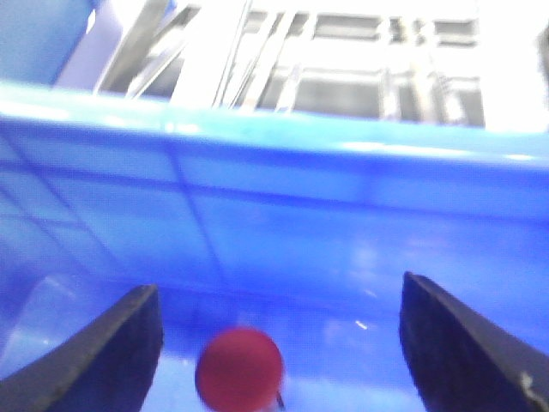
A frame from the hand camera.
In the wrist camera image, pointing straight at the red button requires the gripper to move down.
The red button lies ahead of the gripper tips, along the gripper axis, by two inches.
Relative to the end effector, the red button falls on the left.
